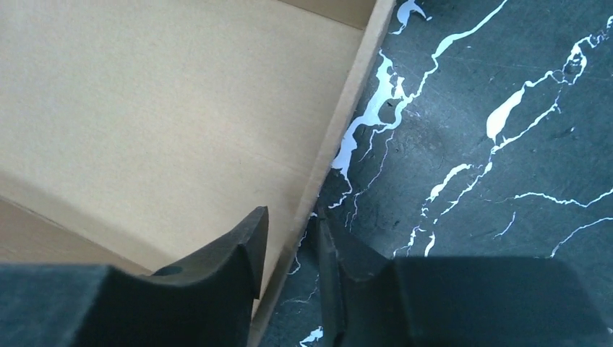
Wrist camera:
distance from fingertips to the box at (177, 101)?
Answer:
9.6 cm.
